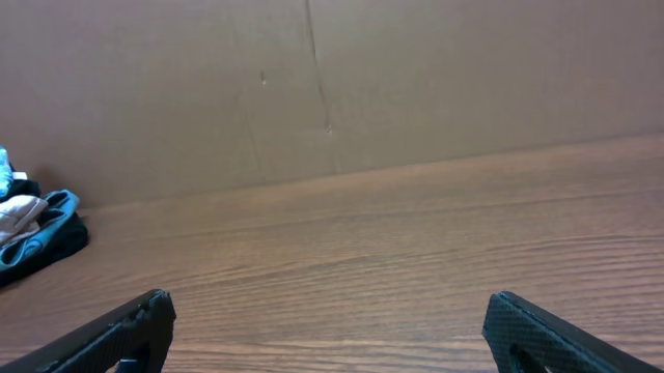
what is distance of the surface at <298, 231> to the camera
49.3 cm
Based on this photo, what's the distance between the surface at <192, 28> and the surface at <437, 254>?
53.3 cm
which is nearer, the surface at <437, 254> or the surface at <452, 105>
The surface at <437, 254>
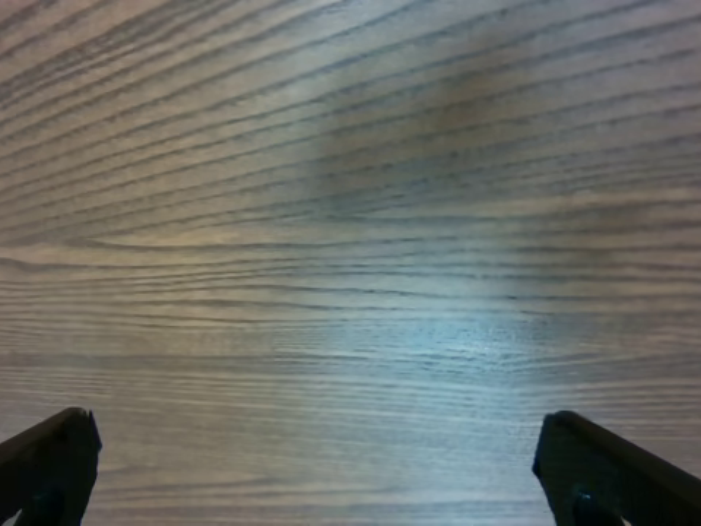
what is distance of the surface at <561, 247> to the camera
19.3 cm
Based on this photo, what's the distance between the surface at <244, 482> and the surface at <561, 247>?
23.3 cm
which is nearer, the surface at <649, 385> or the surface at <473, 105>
The surface at <473, 105>
